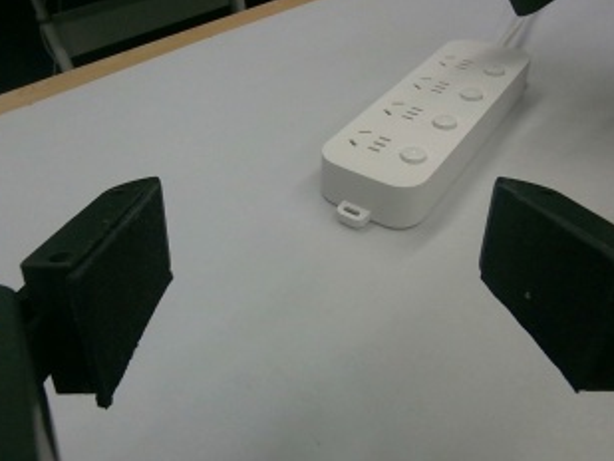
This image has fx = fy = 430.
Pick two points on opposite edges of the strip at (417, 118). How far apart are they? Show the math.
Real size ≈ 7.5 cm
Edges: (386, 93), (468, 160)
Size in the image = sqrt((468 - 386)^2 + (160 - 93)^2) = 106 px
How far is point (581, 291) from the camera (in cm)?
7.9
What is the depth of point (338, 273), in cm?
23.4
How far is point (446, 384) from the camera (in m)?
0.185
